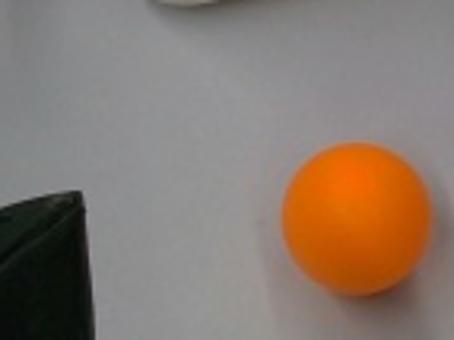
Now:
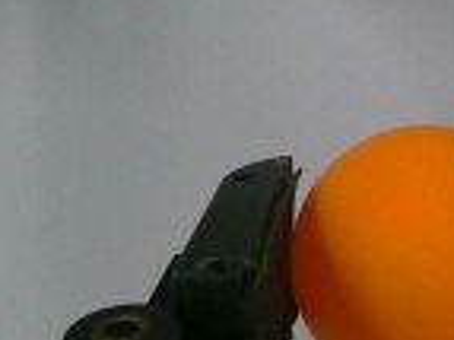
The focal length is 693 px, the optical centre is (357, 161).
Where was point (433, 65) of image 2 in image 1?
[279, 85]
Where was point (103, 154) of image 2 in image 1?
out of view
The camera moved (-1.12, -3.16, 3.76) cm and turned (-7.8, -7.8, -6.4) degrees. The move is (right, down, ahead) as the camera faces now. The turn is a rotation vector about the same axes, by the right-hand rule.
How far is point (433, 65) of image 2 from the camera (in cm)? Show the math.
Same point in image 1: (279, 85)
Lens distortion: small
Corrected for the turn = (279, 85) rotated by (7.8, 7.8, 6.4) degrees = (387, -15)
Parallax in y = -15 - 65 = -80 px
Pixels from centre = -15 - 161 = -176 px
Depth = (focal length · move down - pixels from centre · move ahead) / parallax = (693 · (-3.16) - (-176) · 3.76) / (-80) = (-2189.88 - (-661.76)) / (-80) = -1528.12 / (-80) = 19.1 cm
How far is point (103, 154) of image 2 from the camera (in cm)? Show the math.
Same point in image 1: out of view, so can't triangulate
Depth by eye ≈ 19.6 cm
